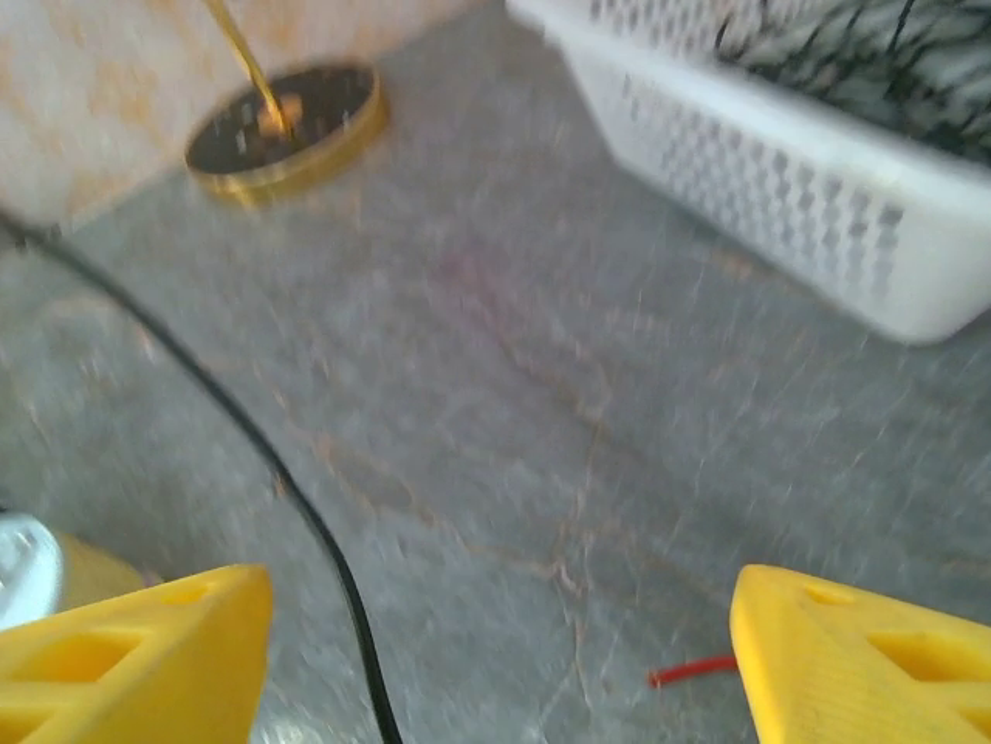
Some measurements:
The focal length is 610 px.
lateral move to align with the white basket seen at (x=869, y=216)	11.4 cm right
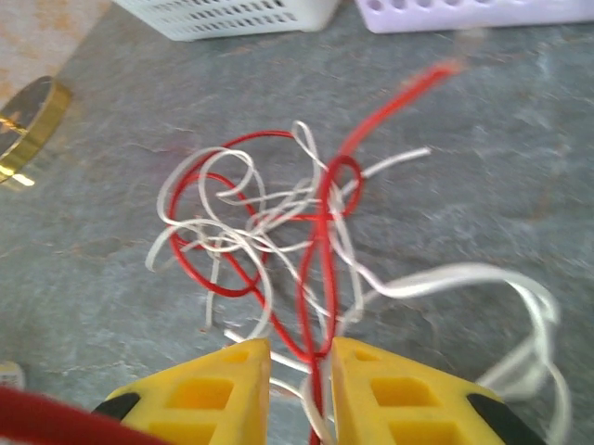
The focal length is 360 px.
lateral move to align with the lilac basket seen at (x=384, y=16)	4.8 cm right
